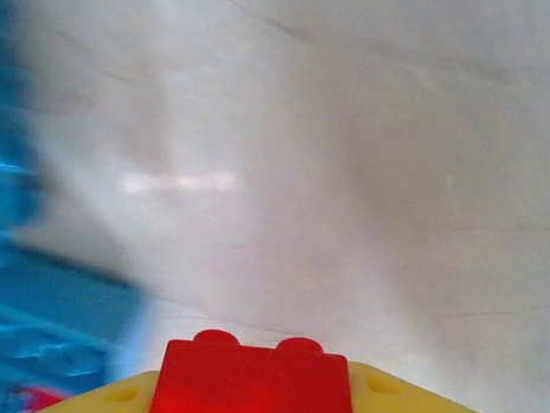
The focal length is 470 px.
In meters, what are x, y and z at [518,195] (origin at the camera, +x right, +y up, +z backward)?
(0.049, 0.002, -0.099)

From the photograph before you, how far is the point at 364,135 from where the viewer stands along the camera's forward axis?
3.85 inches

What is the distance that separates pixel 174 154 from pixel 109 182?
0.02m

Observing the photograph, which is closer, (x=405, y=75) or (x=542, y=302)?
(x=405, y=75)

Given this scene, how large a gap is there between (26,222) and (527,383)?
141 millimetres

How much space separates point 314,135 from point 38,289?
3.40 inches

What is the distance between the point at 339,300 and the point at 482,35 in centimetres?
7.0

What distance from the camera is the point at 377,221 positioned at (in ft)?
0.36

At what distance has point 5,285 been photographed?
0.12 metres

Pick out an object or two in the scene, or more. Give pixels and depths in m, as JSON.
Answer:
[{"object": "red brick", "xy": [251, 408], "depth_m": 0.068}]

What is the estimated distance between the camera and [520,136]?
3.64 inches

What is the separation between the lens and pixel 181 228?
0.12m

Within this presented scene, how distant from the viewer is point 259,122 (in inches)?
3.94

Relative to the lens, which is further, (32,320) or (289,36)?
(32,320)

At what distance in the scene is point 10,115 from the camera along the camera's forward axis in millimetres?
108

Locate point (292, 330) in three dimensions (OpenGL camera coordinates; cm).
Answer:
(0.5, -3.5, -13.4)

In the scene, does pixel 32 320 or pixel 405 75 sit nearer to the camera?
pixel 405 75

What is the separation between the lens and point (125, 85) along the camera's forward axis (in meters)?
0.10
